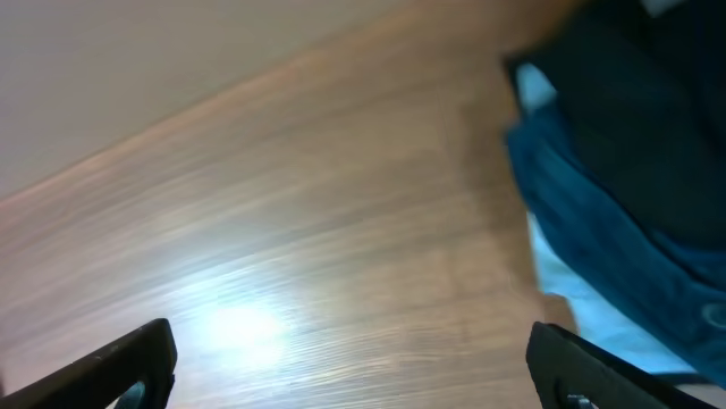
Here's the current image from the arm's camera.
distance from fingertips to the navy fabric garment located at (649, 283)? 21.9 cm
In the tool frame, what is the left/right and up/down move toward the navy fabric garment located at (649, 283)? right 17.6 cm / down 6.6 cm
